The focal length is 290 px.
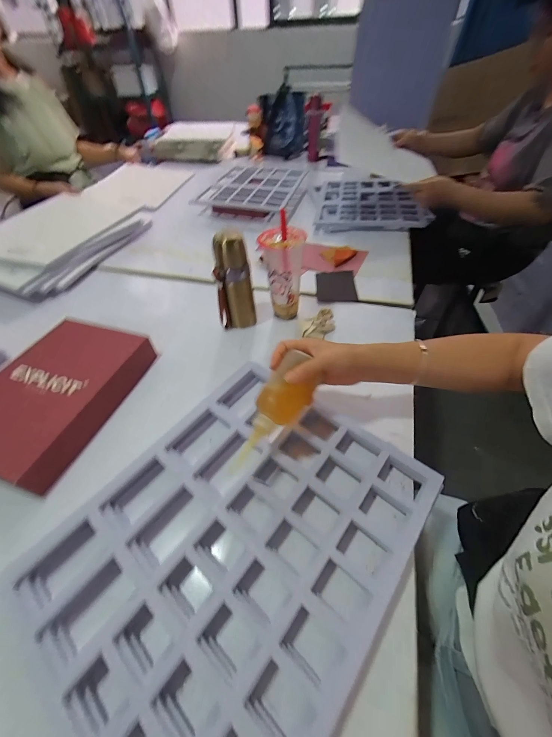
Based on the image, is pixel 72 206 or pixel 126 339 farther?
pixel 72 206

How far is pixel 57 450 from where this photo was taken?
41.8 centimetres

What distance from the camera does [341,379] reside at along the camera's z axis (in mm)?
387

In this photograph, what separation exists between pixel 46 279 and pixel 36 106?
1.126m

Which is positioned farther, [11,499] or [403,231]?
[403,231]

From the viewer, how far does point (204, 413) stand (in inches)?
17.99

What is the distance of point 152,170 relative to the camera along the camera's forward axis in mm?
1379

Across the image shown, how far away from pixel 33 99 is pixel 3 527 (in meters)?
1.741

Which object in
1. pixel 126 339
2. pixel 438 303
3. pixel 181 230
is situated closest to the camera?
pixel 126 339

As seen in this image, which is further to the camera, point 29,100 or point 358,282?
point 29,100

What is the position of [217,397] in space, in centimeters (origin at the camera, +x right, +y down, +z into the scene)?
(-9.5, 4.8, 46.6)

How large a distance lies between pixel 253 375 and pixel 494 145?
1.360 m

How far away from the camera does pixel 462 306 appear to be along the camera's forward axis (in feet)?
4.887

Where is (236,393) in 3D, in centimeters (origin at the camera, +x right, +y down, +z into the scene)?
(-6.7, 4.2, 49.0)

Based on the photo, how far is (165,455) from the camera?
1.353ft

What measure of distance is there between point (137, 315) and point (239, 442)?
1.743 feet

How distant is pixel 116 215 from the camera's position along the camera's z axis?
49.44 inches

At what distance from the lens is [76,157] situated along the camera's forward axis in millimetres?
1432

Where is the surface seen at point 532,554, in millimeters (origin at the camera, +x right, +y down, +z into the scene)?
(210, 151, 234)

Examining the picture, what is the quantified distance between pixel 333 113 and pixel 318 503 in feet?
7.541

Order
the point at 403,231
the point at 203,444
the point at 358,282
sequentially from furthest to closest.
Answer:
1. the point at 403,231
2. the point at 358,282
3. the point at 203,444

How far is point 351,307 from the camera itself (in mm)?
665

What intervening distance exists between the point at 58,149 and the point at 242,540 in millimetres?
1860
